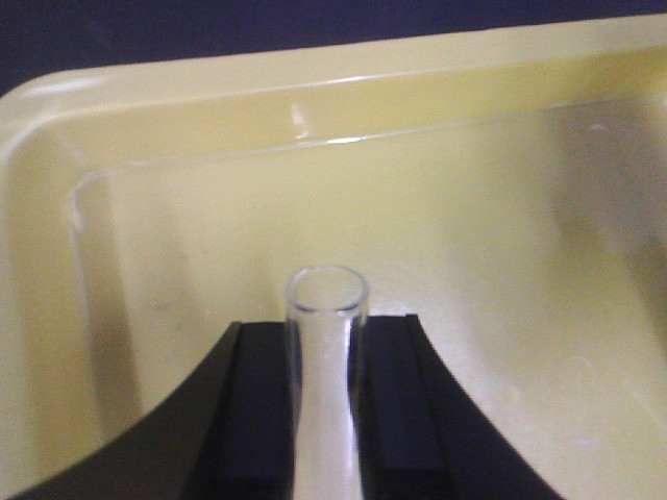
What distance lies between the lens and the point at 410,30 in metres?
0.220

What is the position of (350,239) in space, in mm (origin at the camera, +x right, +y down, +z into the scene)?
(11, 5, 203)

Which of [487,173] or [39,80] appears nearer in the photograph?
[39,80]

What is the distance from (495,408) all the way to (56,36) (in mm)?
218

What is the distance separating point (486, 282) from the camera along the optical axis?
21.1 cm

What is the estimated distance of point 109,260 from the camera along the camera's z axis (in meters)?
0.183

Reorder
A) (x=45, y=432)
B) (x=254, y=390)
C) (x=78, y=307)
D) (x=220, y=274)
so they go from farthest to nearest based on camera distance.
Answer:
(x=220, y=274) > (x=78, y=307) > (x=45, y=432) > (x=254, y=390)

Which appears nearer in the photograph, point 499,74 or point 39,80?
point 39,80

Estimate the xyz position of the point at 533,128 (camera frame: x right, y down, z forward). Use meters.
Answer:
(0.093, -0.043, 0.227)

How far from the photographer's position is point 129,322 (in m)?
0.182

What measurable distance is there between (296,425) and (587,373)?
157mm

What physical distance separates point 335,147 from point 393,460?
152mm

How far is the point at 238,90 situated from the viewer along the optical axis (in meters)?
0.170

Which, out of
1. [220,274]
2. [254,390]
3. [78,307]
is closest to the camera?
[254,390]

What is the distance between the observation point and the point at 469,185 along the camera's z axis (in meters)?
0.217

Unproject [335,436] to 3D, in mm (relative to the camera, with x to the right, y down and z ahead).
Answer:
(3, 56, 137)

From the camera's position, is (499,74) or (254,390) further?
(499,74)

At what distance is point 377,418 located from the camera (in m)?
0.079

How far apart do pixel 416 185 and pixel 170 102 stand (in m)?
0.102

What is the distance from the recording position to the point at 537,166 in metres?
0.225

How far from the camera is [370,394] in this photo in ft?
0.281

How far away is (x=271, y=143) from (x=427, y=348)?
0.412 feet

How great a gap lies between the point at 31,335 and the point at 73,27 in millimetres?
117
